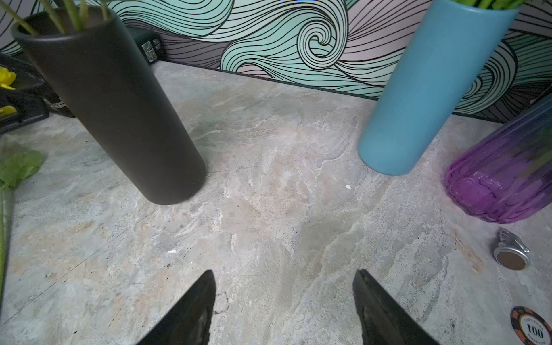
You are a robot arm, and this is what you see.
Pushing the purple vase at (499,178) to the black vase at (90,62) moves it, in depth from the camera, closer
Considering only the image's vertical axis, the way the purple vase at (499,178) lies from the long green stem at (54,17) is down.
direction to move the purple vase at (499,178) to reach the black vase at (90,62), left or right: left
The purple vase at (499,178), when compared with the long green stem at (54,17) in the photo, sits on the right.
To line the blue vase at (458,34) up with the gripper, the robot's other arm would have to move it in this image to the left.
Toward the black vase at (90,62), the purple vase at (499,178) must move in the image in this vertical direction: up.
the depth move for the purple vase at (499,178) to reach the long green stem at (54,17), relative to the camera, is closer
